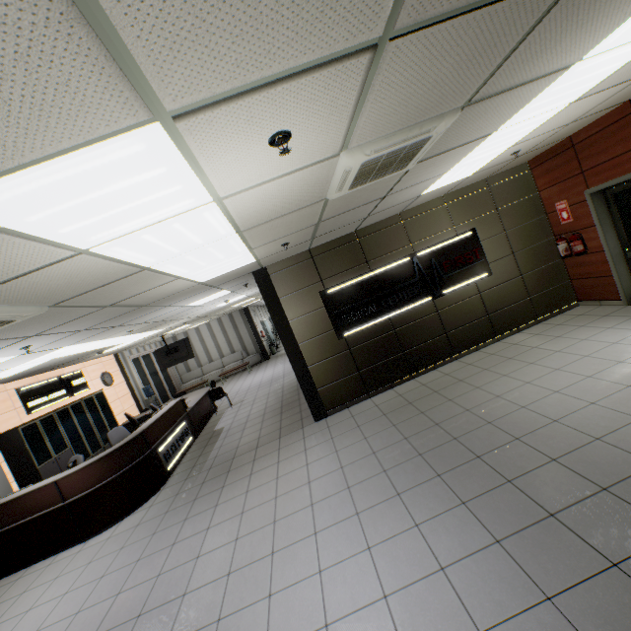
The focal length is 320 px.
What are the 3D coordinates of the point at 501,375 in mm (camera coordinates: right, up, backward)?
(3074, -987, -5219)

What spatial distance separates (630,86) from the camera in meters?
3.90

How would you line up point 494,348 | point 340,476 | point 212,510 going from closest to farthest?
point 340,476
point 212,510
point 494,348

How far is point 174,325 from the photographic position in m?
11.1

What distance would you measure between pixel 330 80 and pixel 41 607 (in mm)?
6627

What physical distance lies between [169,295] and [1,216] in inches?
147

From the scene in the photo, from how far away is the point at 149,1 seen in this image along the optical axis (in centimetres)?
85

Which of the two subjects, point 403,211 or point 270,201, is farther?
point 403,211

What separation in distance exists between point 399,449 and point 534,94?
4.17 metres

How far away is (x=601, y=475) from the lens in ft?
8.98

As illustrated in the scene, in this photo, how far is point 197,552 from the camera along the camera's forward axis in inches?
154

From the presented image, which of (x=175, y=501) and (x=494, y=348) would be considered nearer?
(x=175, y=501)

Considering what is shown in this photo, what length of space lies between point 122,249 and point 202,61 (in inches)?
71.0

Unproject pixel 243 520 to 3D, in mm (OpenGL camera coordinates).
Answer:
(-963, -2718, -4191)

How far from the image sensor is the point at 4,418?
24.4 ft

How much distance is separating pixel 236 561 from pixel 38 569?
13.7 ft

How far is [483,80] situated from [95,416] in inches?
460

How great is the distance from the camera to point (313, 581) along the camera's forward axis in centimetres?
287

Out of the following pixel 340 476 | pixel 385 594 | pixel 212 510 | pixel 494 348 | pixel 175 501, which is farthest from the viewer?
pixel 494 348

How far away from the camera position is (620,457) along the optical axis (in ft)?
9.29

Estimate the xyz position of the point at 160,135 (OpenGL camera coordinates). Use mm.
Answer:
(-678, 786, -1378)

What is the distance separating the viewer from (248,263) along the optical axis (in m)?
5.22

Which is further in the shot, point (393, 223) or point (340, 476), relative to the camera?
point (393, 223)
